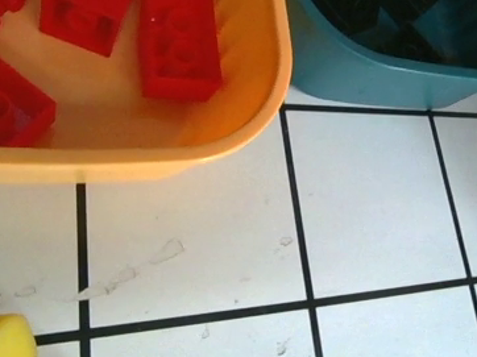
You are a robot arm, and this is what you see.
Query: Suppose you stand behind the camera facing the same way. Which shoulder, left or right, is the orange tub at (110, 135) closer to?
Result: Left.
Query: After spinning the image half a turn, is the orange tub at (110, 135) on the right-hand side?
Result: Yes.
